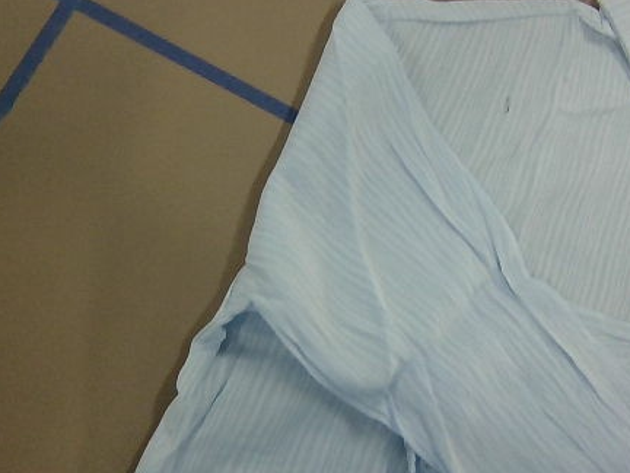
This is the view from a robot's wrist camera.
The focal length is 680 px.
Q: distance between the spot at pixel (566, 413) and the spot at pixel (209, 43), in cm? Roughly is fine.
Straight line: 29 cm.
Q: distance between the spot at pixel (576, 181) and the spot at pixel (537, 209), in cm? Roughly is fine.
Straight line: 3 cm.
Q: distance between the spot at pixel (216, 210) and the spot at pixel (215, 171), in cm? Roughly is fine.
Straight line: 2 cm.
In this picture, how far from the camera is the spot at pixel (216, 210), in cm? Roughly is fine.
Roughly 37 cm.
